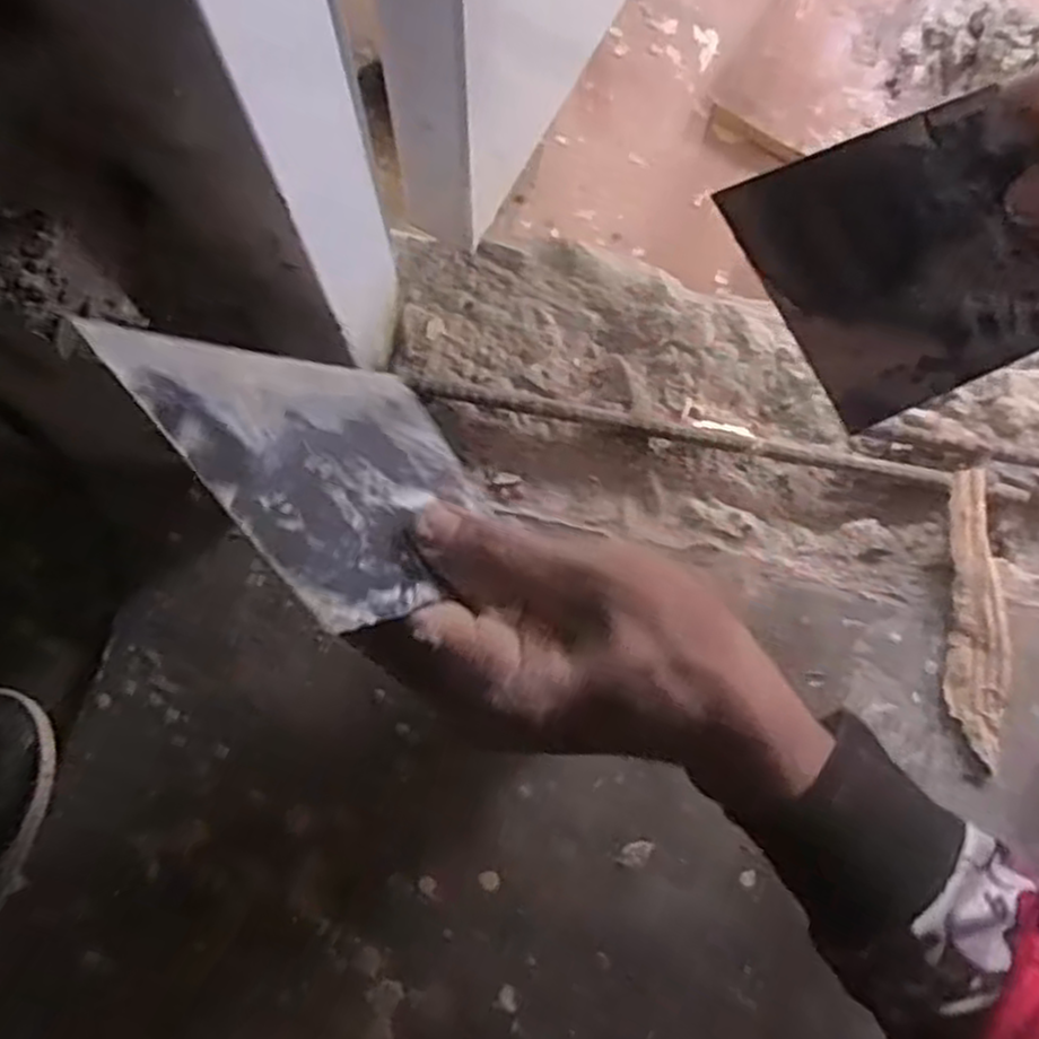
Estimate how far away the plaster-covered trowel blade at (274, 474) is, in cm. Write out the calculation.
Endpoints: (83, 318), (344, 634)
Real size: about 12.8 cm
Size in the image = sqrt((344 - 83)^2 + (634 - 318)^2) = 410 px
Focal length: about 850 px
Depth = focal length * real size / size in the image = 850 * 12.8 / 410 = 26.5 cm
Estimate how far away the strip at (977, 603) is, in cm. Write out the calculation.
Endpoints: (985, 469), (975, 755)
Real size: about 14.4 cm
Size in the image = sqrt((985 - 975)^2 + (755 - 469)^2) = 286 px
Depth = focal length * real size / size in the image = 850 * 14.4 / 286 = 42.8 cm
